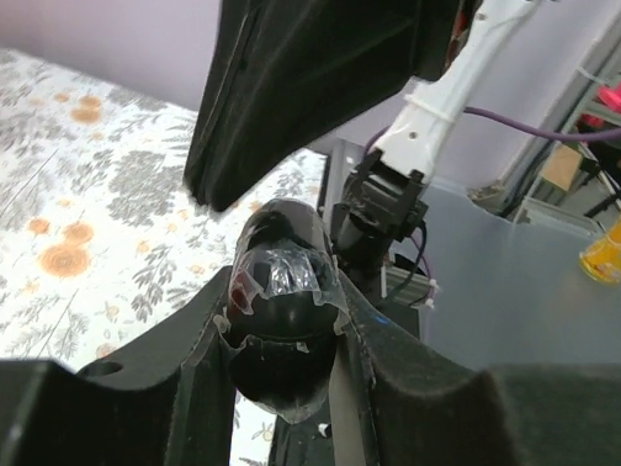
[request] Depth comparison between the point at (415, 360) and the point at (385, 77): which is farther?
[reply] The point at (385, 77).
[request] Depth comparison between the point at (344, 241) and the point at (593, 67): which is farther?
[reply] The point at (593, 67).
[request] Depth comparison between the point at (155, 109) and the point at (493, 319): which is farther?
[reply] The point at (155, 109).
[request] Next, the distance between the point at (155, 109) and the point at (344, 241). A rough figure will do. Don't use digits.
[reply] Fifteen inches.
